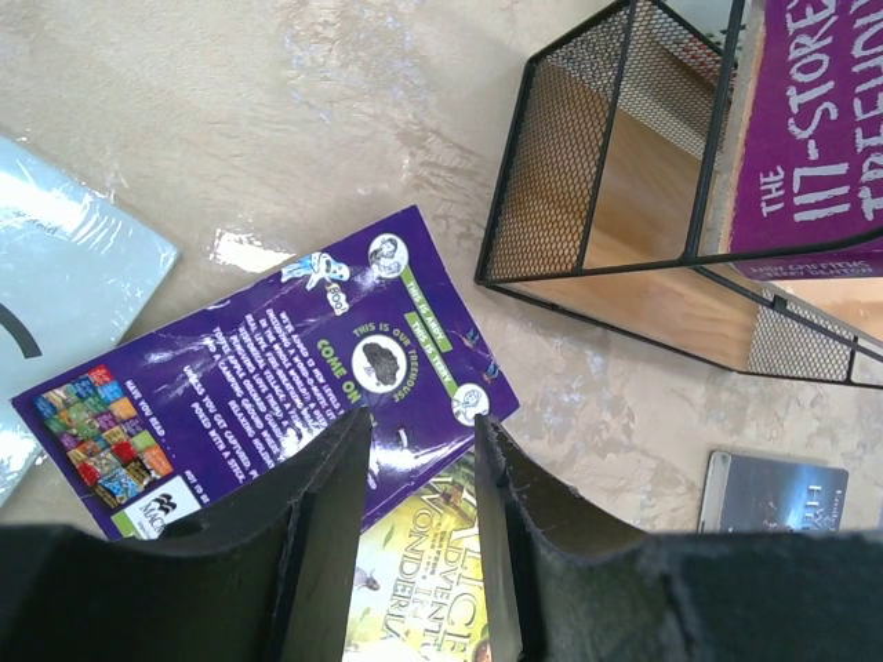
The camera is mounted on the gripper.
lateral correction for the light blue book at pixel (80, 265) (metres; count right as positive):
-0.15
gap fingertips the purple book at pixel (163, 424) (metres):
0.13
forward distance from the fingertips along the gripper's axis to the light blue book at pixel (80, 265) (metres):
0.09
